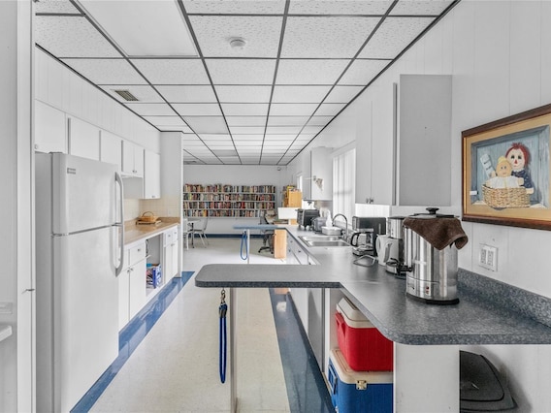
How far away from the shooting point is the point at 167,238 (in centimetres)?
512

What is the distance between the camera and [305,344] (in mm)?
3229

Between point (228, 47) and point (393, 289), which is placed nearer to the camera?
point (393, 289)

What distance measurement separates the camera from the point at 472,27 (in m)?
1.84

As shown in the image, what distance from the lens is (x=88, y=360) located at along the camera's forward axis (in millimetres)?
2373

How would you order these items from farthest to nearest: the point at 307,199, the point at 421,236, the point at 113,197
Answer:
the point at 307,199 > the point at 113,197 > the point at 421,236

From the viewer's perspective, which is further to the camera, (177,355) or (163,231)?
(163,231)

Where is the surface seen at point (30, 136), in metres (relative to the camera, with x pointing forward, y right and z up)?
(1.81, -1.35, 0.39)

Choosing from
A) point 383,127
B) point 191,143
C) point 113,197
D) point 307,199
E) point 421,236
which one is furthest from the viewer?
point 191,143

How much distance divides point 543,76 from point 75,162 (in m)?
2.54

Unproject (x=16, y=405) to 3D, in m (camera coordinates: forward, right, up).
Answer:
(1.73, -1.37, -1.05)

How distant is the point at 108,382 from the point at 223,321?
1.25 m

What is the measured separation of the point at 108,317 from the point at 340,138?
345 cm

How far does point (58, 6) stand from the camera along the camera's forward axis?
1.96 metres

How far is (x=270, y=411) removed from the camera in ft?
7.29

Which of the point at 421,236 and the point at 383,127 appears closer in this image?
the point at 421,236

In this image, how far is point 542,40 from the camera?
1379mm

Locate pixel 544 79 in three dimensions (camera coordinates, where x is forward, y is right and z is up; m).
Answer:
(1.37, 1.06, 0.50)

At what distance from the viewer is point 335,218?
5.00 meters

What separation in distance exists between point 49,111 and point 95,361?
1.99m

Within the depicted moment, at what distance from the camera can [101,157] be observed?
359 cm

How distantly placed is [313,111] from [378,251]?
250 cm

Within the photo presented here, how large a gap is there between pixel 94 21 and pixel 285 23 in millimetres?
1237
